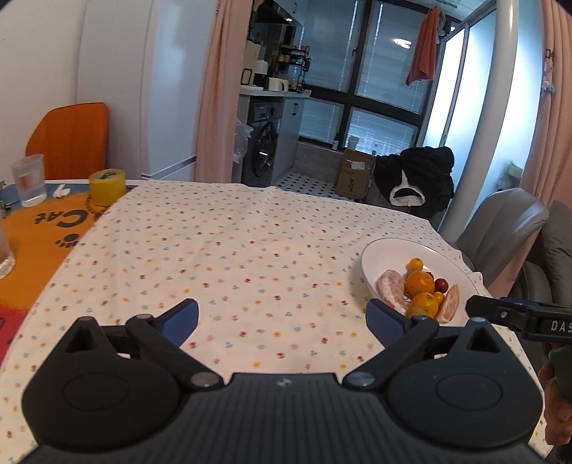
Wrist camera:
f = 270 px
### Distance of the point at (172,178) from the lens? Round it.
106 cm or so.

### I'd like the distance from the camera to the point at (237,198). Round it.
Roughly 52 cm.

### Estimate how far from the lens the point at (362,66) is. Round it.
It's about 225 cm away.

### Estimate the distance from the camera to the point at (147,289). Round it.
Around 29 cm.

### Camera-to-point at (299,248) range? Round it.
Its depth is about 41 cm.

### Range to the point at (188,216)? Round it.
Somewhere near 44 cm.

### How far does the point at (68,168) lie from the point of view of this shot? Round it.
About 79 cm.

